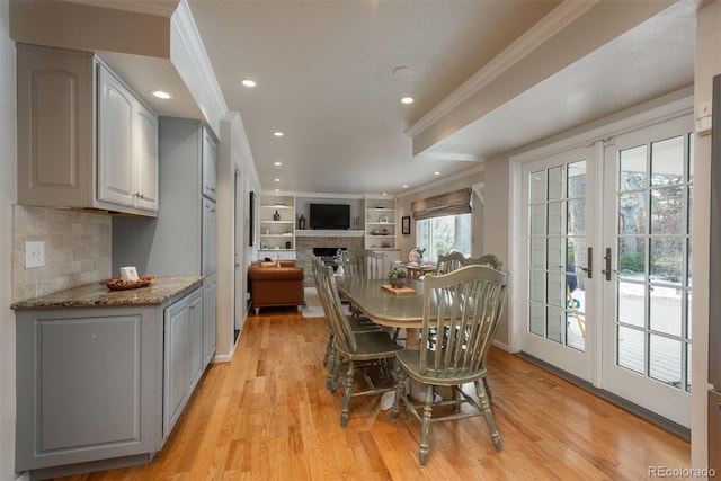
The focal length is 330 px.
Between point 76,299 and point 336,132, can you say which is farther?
point 336,132

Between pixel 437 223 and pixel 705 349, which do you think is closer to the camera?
pixel 705 349

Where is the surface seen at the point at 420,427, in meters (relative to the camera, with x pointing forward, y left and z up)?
(2.13, -0.39, -1.21)

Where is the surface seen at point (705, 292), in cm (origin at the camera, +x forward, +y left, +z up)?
(130, -137, -21)

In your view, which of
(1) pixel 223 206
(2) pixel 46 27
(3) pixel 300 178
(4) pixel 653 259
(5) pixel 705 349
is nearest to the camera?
(5) pixel 705 349

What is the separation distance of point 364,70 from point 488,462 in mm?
2554

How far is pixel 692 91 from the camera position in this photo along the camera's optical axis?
6.47 ft

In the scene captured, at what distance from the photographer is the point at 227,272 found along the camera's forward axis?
327 centimetres

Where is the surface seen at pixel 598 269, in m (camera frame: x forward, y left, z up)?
(2.66, -1.92, -0.24)

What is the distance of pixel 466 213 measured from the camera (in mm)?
5781

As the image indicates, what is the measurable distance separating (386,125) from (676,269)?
263cm

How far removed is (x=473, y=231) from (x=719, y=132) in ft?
14.8

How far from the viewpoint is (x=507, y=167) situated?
3.58 meters

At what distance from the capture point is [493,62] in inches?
86.6

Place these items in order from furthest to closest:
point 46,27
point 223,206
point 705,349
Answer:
point 223,206 > point 46,27 > point 705,349

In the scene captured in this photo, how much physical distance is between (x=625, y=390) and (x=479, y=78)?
2549mm

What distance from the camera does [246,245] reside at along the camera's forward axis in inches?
200

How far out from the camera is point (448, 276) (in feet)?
5.56

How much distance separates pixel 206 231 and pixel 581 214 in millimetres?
3221

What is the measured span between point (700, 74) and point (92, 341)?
9.61 ft

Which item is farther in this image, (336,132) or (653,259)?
(336,132)

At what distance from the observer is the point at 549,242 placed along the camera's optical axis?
10.5 feet

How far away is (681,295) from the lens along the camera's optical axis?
214 cm
